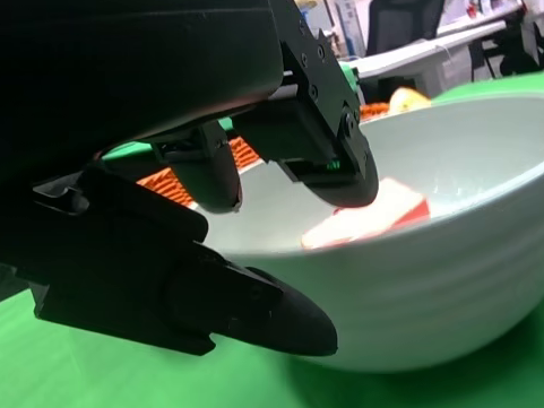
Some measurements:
So is the spot at column 240, row 321 further from the camera than 21 centimeters, would you say? Return a boolean.
False
Can you tell if the spot at column 285, row 406 is closer to the camera than the spot at column 48, row 356? Return a boolean.
True
how far away is the spot at column 507, row 275 from the camera in this shot
Roughly is fine.
The depth is 15 centimeters.
